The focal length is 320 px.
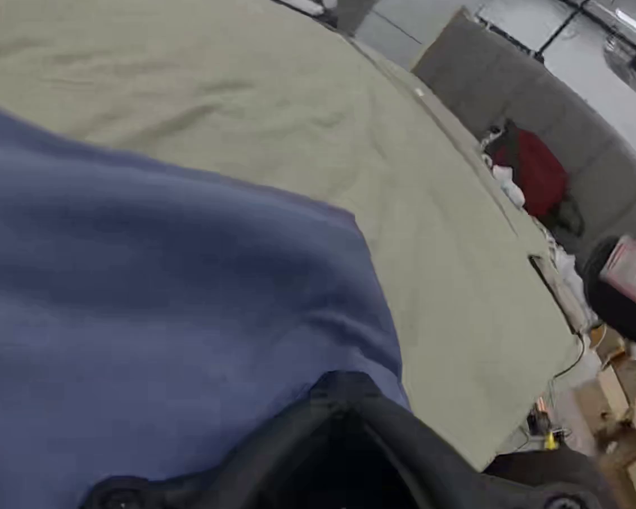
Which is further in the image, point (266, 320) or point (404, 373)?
point (404, 373)

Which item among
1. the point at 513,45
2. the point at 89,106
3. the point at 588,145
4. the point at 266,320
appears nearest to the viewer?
the point at 266,320

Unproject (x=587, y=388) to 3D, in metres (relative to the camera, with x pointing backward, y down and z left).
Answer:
(-1.167, 0.725, -1.373)

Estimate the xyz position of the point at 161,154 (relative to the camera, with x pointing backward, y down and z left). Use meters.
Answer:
(-0.195, -0.066, 0.108)

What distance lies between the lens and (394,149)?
0.430 m

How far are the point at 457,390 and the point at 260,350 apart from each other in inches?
6.07

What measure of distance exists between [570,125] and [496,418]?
0.895 m

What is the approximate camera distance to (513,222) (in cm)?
56.8

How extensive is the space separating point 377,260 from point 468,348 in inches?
4.32

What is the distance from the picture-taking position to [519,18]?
15.337ft

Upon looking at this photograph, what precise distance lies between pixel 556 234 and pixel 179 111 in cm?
91.3

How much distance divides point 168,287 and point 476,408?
8.77 inches

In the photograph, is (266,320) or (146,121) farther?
(146,121)

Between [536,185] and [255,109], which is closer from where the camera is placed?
[255,109]

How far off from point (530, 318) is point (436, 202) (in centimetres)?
20.1

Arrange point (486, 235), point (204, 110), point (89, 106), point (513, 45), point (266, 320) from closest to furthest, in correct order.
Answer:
1. point (266, 320)
2. point (89, 106)
3. point (204, 110)
4. point (486, 235)
5. point (513, 45)

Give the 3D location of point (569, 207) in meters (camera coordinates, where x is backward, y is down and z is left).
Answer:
(-0.675, -0.121, -0.673)

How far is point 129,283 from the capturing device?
0.412ft

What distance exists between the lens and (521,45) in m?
2.915

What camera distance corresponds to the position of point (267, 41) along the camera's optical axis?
0.463 m

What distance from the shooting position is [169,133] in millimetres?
211

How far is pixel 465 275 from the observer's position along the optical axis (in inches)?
12.53

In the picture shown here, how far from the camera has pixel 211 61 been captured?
0.315m
